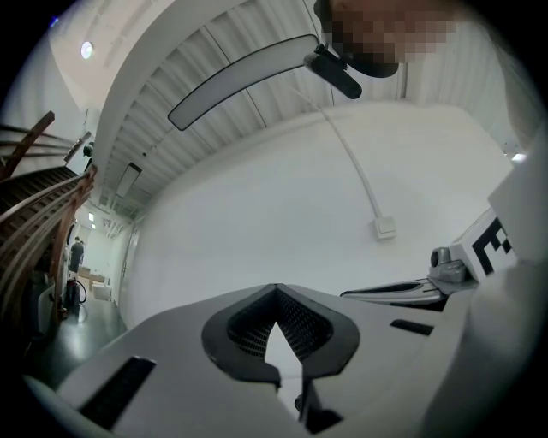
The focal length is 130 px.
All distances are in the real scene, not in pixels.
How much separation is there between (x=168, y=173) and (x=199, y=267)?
68.40 inches

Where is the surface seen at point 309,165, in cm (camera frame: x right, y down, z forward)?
(20.8, -33.0, 74.4)

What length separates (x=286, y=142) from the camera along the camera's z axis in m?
0.924

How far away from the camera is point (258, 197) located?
31.66 inches

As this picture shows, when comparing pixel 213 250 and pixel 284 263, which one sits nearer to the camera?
pixel 284 263

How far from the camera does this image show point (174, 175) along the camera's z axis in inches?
65.42

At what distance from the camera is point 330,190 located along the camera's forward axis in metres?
0.626

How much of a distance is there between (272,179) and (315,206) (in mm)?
351

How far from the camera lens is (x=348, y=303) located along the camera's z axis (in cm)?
6.7

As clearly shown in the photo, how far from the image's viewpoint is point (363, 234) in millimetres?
488

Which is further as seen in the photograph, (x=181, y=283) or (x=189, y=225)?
(x=189, y=225)

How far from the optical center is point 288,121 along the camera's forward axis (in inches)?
41.65

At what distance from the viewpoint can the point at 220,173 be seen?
44.19 inches

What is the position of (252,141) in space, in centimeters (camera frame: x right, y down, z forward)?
(-22.5, -75.6, 113.4)

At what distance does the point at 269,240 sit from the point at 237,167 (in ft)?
2.437

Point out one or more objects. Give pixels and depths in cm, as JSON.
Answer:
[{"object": "wall box", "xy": [385, 227], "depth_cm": 43.7}]

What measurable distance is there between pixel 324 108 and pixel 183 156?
1.740 m

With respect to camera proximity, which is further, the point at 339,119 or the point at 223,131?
the point at 223,131
